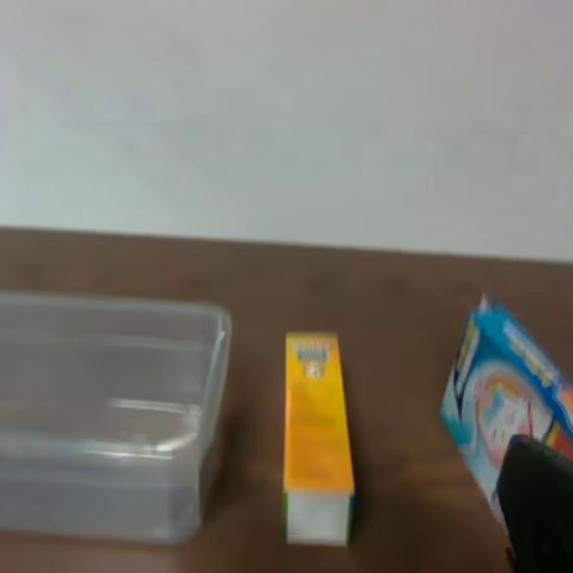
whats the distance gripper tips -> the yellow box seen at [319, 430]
It's 24.6 centimetres.
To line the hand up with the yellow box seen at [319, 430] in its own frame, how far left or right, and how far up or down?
It's 4.7 centimetres right and 15.0 centimetres down.
